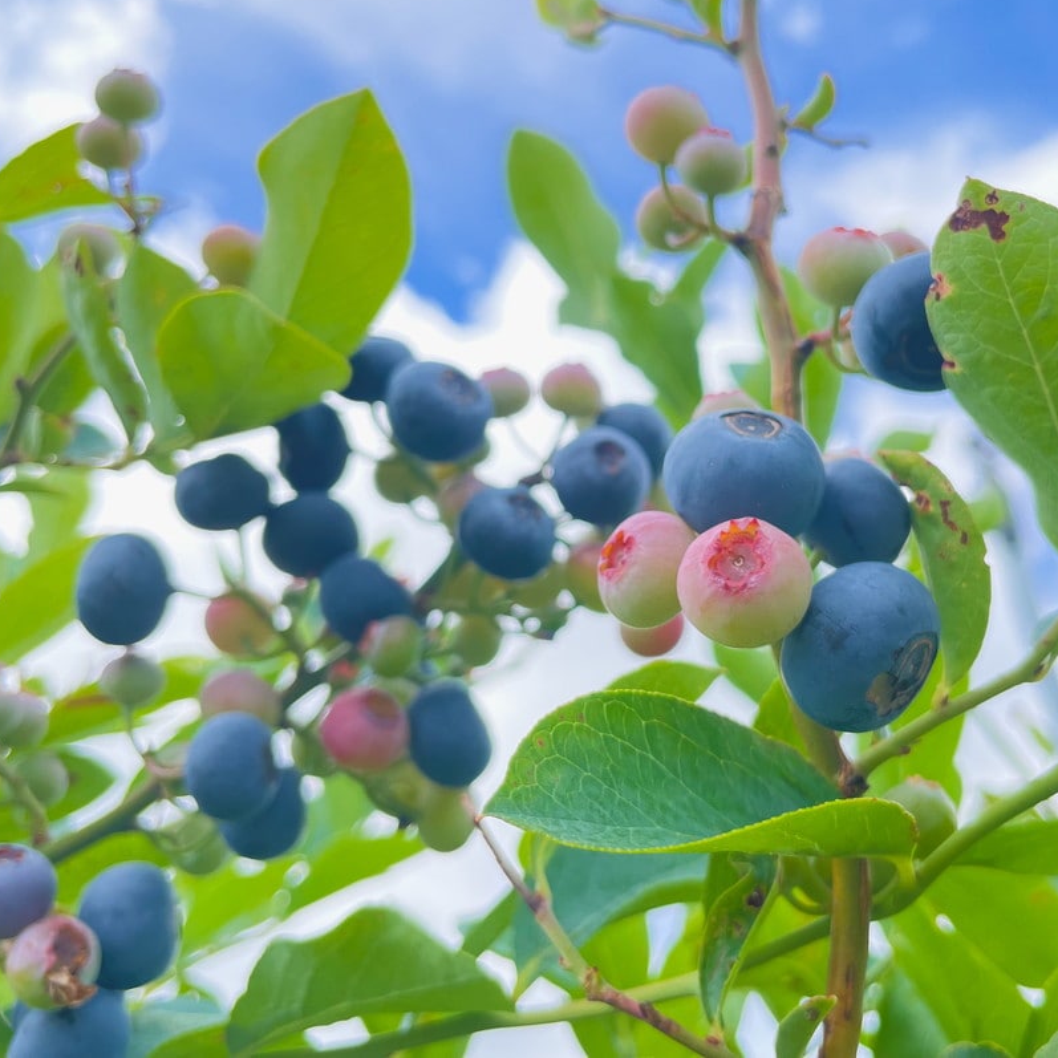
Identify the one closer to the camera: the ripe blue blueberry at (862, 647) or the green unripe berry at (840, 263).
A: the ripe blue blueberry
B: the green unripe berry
A
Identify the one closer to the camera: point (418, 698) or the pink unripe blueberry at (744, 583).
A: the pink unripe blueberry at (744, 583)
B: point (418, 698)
A
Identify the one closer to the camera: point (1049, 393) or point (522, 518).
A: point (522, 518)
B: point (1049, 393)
B
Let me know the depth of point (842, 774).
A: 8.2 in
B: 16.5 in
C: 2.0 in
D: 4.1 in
A
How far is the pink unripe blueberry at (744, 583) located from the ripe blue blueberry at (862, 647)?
0.5 in.
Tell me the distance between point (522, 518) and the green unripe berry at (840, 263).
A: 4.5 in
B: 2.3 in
B
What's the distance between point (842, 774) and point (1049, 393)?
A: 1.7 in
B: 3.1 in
A
